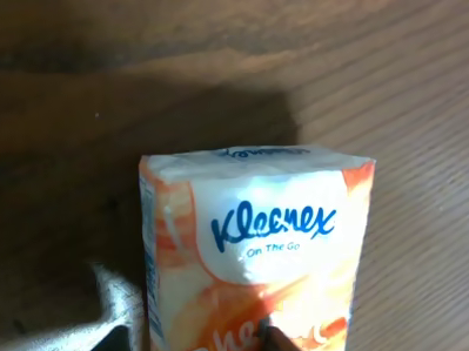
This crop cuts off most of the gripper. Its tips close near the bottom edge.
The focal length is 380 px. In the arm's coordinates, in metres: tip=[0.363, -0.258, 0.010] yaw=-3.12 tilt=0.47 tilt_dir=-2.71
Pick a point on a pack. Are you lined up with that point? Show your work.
Pack: pixel (255, 282)
Spot straight below the gripper: (188, 346)
Offset right in the picture ≈ 0.008 m
Offset up in the picture ≈ 0.023 m
Picture right, in the arm's axes = (cos(yaw), sin(yaw)) = (cos(-3.12), sin(-3.12)) = (-1.000, -0.022)
Picture up, in the arm's axes = (-sin(yaw), cos(yaw)) = (0.022, -1.000)
Move = offset right · picture right + offset up · picture up = 0.008 · (-1.000, -0.022) + 0.023 · (0.022, -1.000) = (-0.007, -0.023) m
New position = tip + move = (0.363, -0.258) + (-0.007, -0.023) = (0.356, -0.281) m
Length of the move = √((-0.007)² + (-0.023)²) = 0.024 m
Lined up (within 0.02 m)? 0.024 ≥ 0.02, so no
